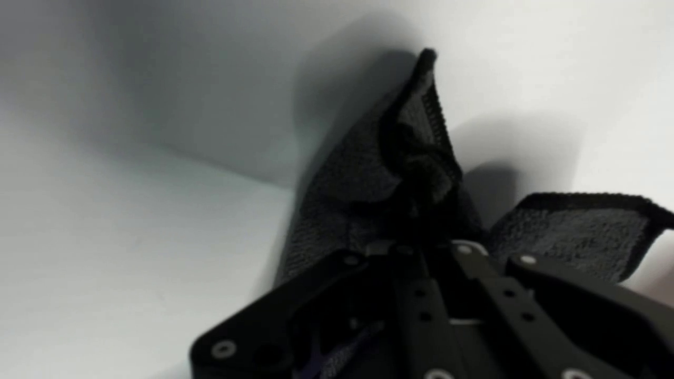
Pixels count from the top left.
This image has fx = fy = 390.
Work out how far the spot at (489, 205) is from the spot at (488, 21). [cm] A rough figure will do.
9
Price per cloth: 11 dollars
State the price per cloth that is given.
11 dollars
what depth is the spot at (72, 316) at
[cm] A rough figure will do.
18
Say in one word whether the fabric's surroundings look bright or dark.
Bright
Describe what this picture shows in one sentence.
A black gripper is over a crumpled dark grey cloth with black stitched edges, against a plain white surface.
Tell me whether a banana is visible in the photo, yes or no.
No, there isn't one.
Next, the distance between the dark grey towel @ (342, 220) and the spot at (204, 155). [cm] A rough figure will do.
6
